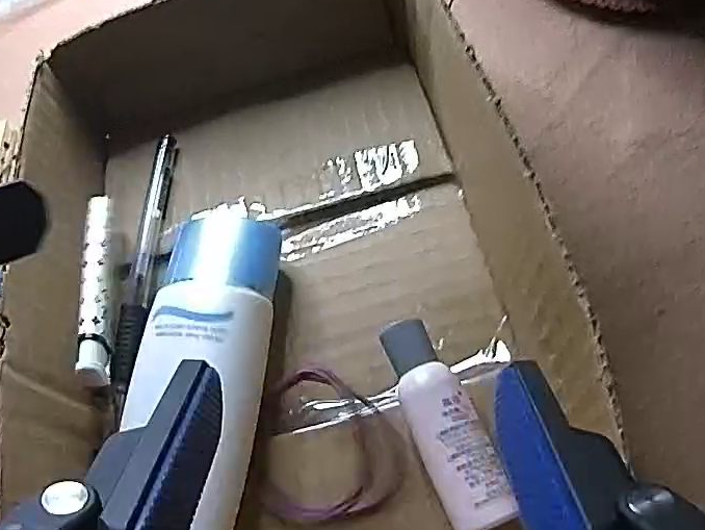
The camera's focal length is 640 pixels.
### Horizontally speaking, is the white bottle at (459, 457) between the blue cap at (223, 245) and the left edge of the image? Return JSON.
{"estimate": "no"}

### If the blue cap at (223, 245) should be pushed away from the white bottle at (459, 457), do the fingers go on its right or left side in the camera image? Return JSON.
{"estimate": "right"}

